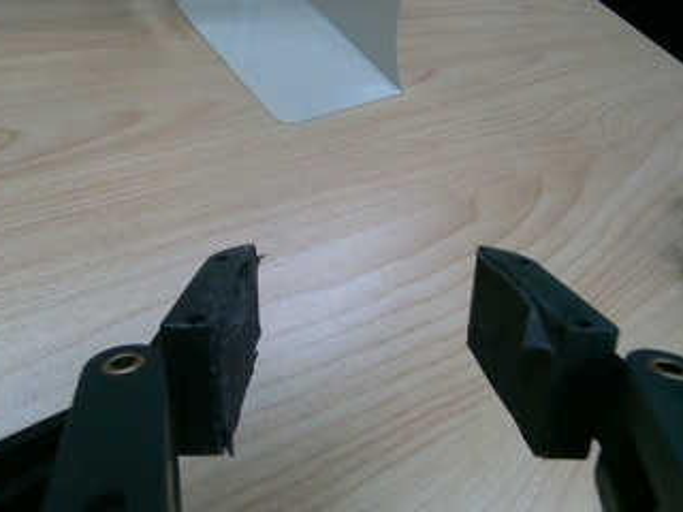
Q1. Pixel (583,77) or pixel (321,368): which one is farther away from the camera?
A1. pixel (583,77)

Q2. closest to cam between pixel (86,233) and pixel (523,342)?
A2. pixel (523,342)

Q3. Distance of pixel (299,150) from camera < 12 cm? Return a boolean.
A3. false

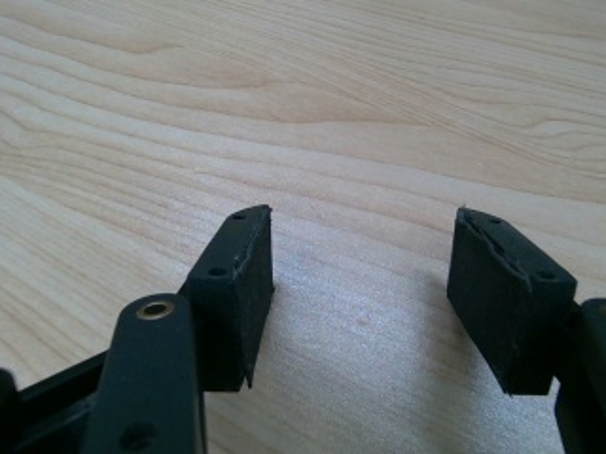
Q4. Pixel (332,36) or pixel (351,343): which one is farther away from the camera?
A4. pixel (332,36)

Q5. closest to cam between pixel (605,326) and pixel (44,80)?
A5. pixel (605,326)

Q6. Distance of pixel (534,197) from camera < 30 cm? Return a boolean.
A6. true

